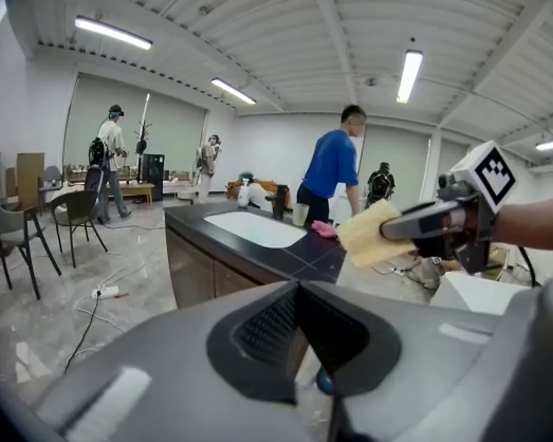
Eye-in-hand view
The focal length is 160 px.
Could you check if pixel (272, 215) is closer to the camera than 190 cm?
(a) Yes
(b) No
(a) Yes
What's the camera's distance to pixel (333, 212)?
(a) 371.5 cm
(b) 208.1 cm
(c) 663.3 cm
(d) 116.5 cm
(a) 371.5 cm
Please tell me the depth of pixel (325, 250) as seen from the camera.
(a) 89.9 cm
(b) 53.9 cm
(b) 53.9 cm
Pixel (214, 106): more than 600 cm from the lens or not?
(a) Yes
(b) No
(b) No
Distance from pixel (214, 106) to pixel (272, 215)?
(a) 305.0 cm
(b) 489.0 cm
(b) 489.0 cm
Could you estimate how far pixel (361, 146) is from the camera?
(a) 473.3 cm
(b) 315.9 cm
(b) 315.9 cm
